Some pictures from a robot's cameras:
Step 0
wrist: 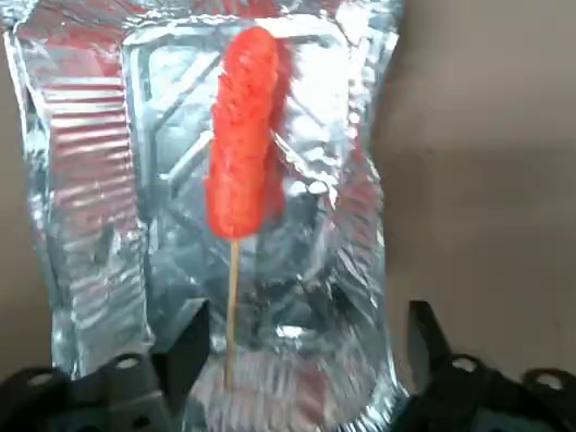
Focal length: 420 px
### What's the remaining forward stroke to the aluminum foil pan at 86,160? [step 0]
3.9cm from the fingertips.

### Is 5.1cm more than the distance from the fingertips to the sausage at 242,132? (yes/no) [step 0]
no

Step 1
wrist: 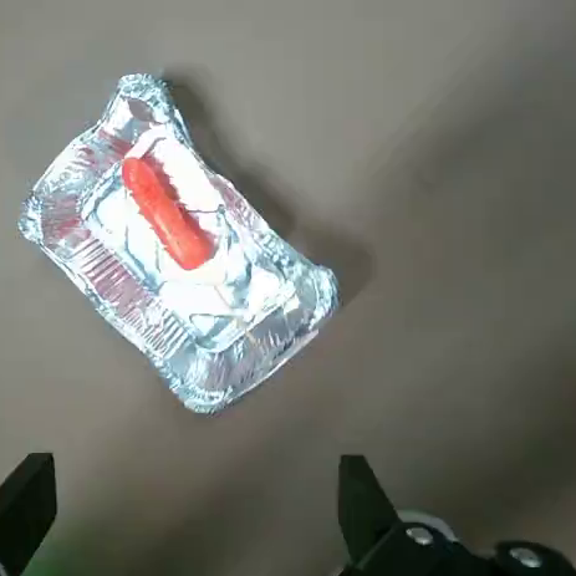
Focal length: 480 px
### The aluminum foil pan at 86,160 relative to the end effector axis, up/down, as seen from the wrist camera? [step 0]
Jog 5.3cm up.

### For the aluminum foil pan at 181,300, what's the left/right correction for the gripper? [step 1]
About 3.4cm to the left, I think.

